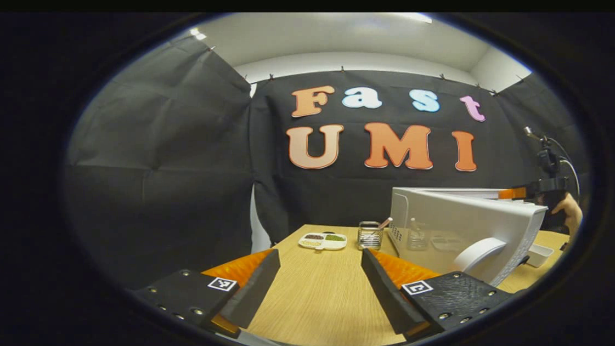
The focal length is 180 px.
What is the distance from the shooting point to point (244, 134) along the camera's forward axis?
3.646 feet

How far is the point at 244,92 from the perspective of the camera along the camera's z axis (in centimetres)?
115.2

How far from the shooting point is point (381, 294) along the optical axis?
3.15 inches

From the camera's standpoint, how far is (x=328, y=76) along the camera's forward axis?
3.571ft

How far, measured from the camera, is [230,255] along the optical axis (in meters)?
0.834

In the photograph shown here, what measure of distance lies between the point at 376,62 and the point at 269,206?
63.05 inches

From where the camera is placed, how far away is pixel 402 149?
83.9 cm

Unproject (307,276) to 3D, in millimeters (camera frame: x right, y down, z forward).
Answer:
(-4, 266, 334)

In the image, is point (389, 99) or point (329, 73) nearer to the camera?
point (389, 99)

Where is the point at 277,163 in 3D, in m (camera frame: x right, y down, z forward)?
(-0.189, -0.071, 1.084)

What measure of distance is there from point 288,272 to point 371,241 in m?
0.297

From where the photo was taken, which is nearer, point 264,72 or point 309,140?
point 309,140

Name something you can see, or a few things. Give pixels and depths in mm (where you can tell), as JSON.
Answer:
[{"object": "divided white plate", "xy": [322, 241], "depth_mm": 558}, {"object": "metal holder", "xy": [371, 234], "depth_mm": 516}, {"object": "small white tray", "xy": [539, 255]}]

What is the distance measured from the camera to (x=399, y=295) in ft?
0.203

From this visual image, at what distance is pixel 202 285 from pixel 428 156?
40.91 inches

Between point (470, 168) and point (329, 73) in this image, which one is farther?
point (329, 73)

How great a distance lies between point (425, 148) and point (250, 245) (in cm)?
128.4

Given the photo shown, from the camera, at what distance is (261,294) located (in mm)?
90
